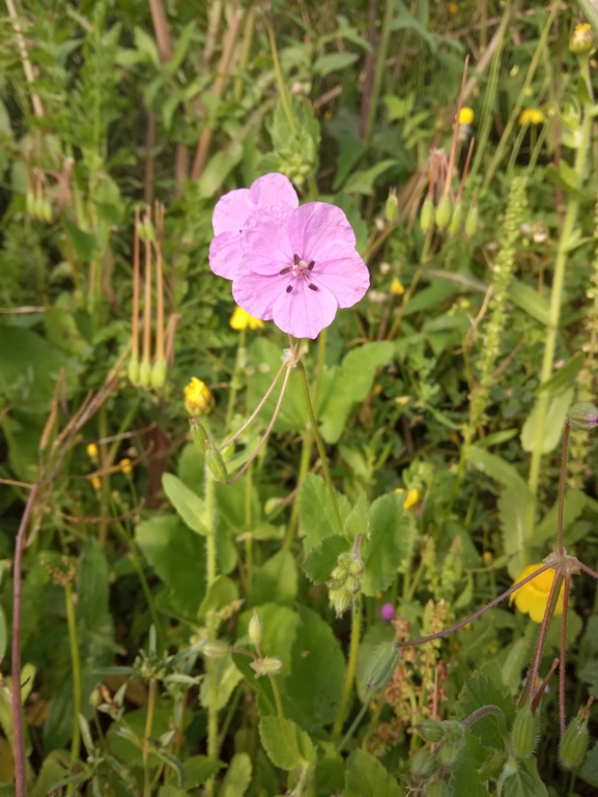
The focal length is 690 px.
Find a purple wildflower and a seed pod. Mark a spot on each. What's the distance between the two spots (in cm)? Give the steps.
Purple wildflower: at (300, 266), depth: about 15.9 cm
Seed pod: at (380, 665), depth: about 15.4 cm
Difference in the image plane: about 9.2 cm
Depth difference = 15.9 - 15.4 = 0.5 cm
Total distance = sqrt(difference in the image plane^2 + depth difference^2) = sqrt(9.2^2 + 0.5^2) = 9.2 cm
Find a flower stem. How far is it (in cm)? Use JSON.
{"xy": [75, 671], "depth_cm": 20.5}
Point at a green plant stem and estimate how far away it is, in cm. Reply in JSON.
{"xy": [553, 318], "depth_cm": 24.4}
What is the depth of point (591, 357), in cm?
24.3
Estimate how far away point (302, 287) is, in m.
0.159
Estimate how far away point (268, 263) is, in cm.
15.5
